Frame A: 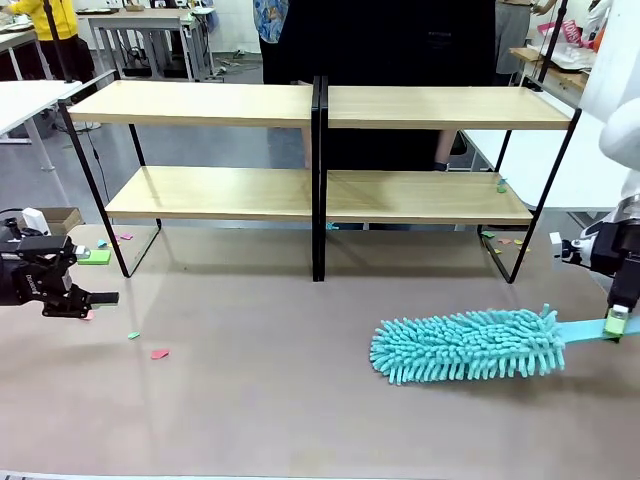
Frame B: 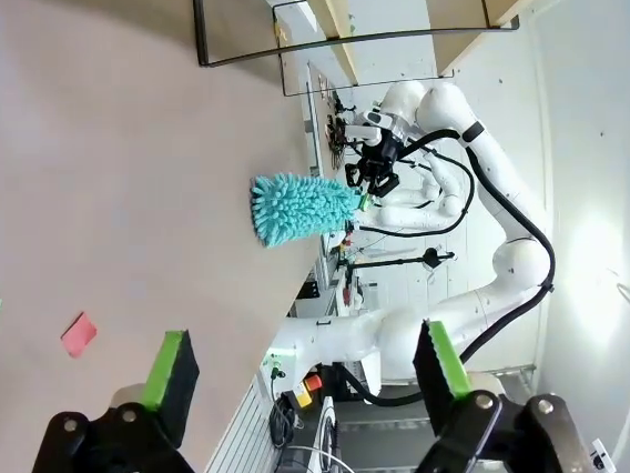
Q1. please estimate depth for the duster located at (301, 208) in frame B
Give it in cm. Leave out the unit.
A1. 62

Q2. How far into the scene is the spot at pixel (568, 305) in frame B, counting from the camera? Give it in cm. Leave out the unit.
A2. 326

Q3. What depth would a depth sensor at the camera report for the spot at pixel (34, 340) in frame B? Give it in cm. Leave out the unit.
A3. 18

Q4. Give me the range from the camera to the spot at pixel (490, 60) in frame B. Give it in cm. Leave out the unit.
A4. 321

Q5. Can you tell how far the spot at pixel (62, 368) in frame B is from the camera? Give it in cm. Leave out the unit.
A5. 20

